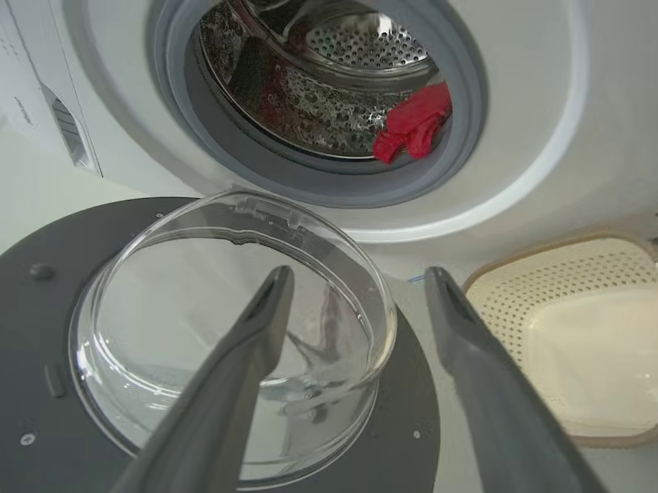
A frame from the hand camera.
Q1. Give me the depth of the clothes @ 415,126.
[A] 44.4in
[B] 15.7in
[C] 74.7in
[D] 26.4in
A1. B

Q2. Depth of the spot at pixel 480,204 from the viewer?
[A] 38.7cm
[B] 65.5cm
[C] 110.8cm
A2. A

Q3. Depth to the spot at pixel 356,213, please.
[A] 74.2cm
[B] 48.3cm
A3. B

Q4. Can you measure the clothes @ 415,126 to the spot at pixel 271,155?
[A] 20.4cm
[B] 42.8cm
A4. A

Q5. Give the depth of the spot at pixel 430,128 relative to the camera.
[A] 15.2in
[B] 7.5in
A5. A

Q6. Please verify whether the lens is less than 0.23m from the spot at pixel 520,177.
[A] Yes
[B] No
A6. B

